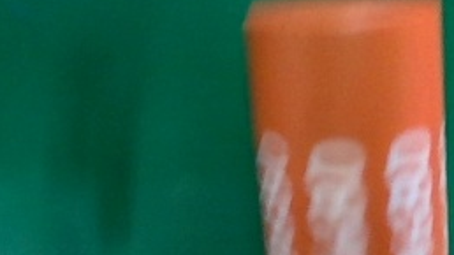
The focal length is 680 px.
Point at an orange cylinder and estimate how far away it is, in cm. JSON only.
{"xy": [345, 64], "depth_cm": 14.3}
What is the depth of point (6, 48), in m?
0.16
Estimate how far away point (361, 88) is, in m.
0.14
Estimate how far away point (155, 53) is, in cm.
16.9
